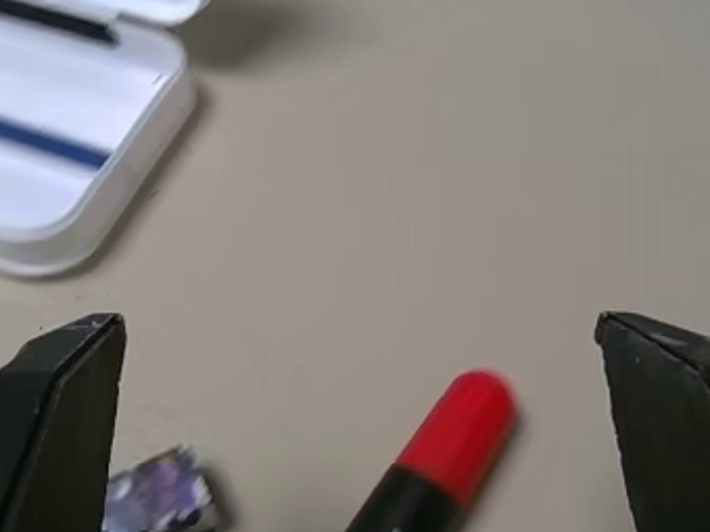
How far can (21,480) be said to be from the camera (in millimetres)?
81

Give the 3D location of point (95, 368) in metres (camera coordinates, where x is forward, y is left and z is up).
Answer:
(0.106, 0.034, -0.013)

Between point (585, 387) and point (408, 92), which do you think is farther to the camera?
point (408, 92)

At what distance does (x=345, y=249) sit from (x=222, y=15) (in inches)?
4.32

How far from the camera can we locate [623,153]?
24.8 centimetres

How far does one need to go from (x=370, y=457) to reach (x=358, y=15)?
0.160 metres

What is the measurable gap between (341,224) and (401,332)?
39 millimetres

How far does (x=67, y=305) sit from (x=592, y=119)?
16.3 centimetres

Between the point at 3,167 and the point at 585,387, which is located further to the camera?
the point at 3,167

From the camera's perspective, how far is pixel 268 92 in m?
0.262

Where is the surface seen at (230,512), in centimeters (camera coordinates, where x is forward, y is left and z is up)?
(18.3, 2.8, -5.6)

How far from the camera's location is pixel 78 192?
0.233 meters

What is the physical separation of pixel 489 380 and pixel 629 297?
1.97 inches

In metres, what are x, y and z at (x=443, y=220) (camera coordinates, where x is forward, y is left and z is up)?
(0.232, -0.024, 0.013)

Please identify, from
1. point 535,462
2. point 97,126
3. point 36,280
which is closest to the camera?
point 535,462

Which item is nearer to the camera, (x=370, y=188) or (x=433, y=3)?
(x=370, y=188)

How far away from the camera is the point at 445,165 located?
0.244 meters

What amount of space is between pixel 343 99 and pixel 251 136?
32mm

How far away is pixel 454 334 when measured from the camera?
210 millimetres

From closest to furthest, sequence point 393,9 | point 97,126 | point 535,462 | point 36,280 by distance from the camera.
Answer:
point 535,462 < point 36,280 < point 97,126 < point 393,9

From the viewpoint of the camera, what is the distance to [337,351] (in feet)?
0.681

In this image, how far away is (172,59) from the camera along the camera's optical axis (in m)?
0.256

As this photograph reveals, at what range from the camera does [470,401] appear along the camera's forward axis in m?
0.189
